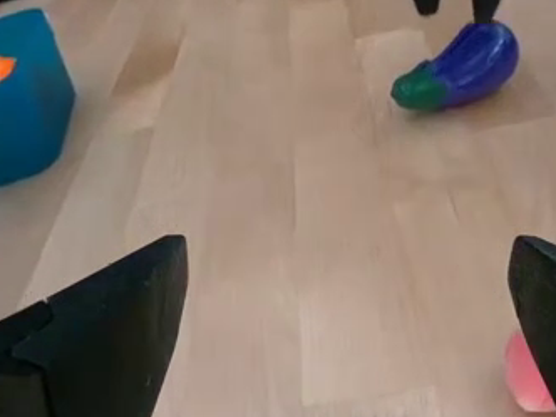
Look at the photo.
Should a centred tool travel towards or away from the right side of the frame to grab the eggplant?
A) towards B) away from
A
Was the camera aimed too far right to have the eggplant centred?
A) yes B) no
B
